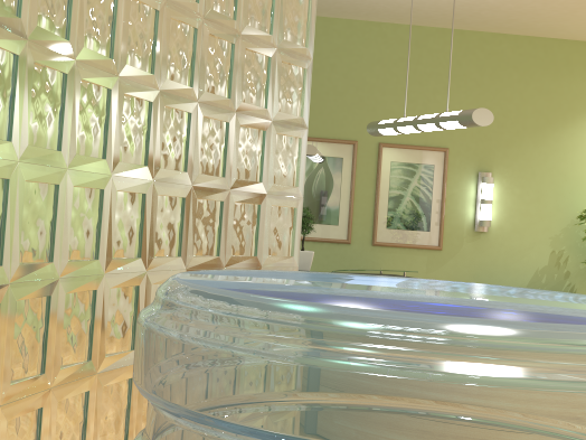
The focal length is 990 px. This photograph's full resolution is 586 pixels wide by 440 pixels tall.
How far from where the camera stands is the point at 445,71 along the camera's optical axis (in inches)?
385

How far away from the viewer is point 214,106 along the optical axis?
95.5 inches

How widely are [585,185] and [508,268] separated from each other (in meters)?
1.14

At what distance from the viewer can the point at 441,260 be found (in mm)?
9785

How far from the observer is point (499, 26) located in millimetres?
9533

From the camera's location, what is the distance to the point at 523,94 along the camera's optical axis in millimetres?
9902

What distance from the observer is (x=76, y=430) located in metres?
1.92

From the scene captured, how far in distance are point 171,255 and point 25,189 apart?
682mm

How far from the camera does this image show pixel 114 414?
2081mm

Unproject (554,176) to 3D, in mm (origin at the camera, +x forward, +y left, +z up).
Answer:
(9968, -2577, 434)

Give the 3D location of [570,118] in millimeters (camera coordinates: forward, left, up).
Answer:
(9985, -2749, 1012)

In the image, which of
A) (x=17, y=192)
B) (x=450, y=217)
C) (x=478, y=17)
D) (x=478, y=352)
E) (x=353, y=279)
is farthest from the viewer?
(x=450, y=217)

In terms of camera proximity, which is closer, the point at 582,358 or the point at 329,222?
the point at 582,358

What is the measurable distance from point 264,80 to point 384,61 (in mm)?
7166

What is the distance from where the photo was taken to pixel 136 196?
2106 millimetres

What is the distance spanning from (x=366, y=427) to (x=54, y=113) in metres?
1.45

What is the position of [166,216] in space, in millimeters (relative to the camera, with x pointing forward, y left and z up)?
(2249, 290, 8)

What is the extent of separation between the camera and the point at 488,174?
9.82 metres

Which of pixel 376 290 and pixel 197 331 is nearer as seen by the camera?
pixel 197 331

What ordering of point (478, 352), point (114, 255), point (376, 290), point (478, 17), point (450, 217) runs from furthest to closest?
point (450, 217) > point (478, 17) > point (114, 255) > point (376, 290) > point (478, 352)

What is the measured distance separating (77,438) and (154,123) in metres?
0.69

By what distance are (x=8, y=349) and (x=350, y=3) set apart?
25.2 feet

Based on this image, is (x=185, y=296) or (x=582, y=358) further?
(x=185, y=296)
